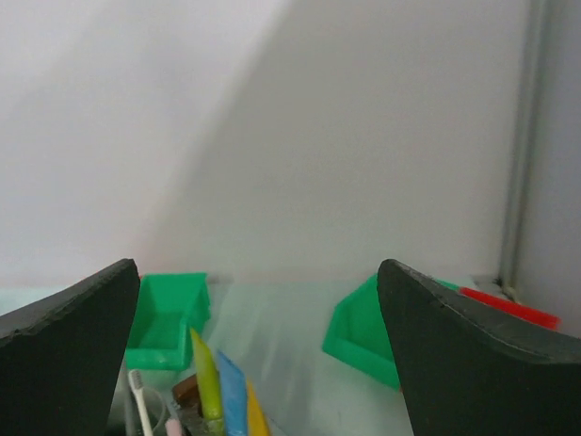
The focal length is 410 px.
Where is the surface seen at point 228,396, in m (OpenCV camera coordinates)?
(-0.062, 0.177, 0.395)

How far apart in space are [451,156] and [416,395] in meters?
0.650

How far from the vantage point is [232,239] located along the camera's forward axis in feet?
2.621

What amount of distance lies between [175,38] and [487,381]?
705 mm

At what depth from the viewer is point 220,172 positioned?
74.6 cm

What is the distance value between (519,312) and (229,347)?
411 millimetres

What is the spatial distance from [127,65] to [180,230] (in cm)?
31.9

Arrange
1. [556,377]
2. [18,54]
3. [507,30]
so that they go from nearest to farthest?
1. [556,377]
2. [507,30]
3. [18,54]

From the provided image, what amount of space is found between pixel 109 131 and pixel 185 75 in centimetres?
18.4

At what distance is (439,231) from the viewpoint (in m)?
0.759

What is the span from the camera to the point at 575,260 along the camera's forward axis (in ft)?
1.913

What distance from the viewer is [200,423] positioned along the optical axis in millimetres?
439

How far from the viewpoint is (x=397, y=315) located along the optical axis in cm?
13.1

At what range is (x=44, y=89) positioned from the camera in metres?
0.708

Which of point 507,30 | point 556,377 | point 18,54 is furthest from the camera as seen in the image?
point 18,54

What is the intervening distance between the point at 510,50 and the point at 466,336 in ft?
2.235

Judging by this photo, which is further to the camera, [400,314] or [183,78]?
[183,78]

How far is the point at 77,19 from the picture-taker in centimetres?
65.8

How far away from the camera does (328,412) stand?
0.508 metres

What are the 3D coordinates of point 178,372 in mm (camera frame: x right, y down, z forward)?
(-167, 229, 586)

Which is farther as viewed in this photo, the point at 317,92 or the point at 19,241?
the point at 19,241

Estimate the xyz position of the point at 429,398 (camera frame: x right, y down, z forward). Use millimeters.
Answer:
(36, 47, 108)

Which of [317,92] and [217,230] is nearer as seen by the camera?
[317,92]
